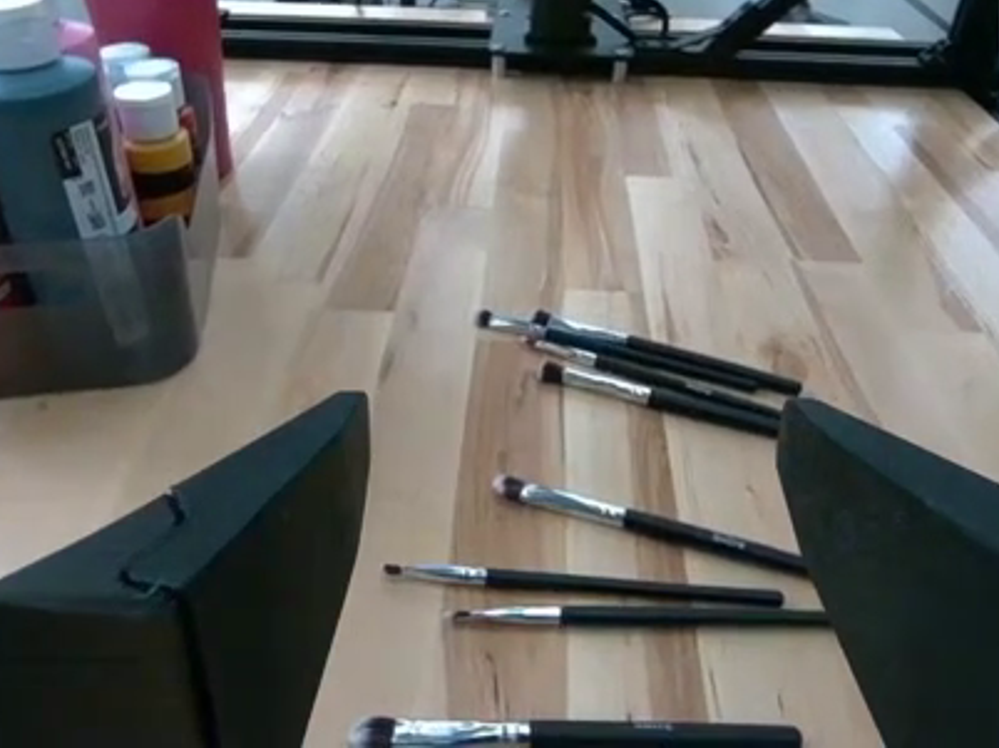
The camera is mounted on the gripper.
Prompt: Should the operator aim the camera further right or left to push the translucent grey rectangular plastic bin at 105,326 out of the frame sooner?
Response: Right.

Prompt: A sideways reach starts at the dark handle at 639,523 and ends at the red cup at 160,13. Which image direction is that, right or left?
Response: Left.

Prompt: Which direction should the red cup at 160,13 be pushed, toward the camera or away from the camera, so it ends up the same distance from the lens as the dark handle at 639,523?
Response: Toward the camera.

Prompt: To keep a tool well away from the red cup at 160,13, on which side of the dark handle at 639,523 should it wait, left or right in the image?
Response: Right.

